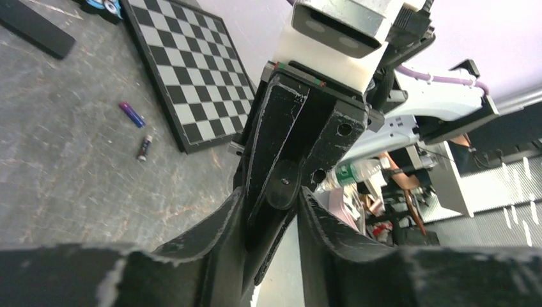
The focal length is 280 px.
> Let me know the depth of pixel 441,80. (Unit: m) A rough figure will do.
Pixel 441,80 sits about 0.35 meters away.
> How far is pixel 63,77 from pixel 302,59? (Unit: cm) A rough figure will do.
About 33 centimeters apart.
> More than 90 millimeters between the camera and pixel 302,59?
yes
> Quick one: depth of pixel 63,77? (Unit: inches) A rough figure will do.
Maybe 13 inches.
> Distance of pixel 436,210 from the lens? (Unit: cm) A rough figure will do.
329 centimeters or so.
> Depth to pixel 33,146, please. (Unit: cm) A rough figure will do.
Estimated at 29 centimeters.
